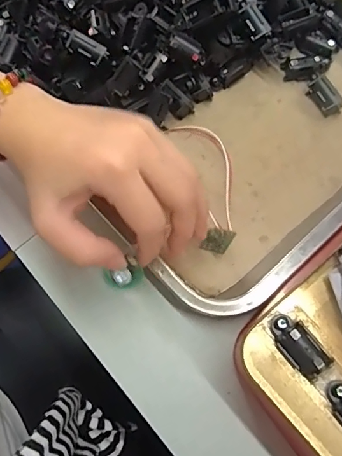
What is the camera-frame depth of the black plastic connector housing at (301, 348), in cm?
23.7
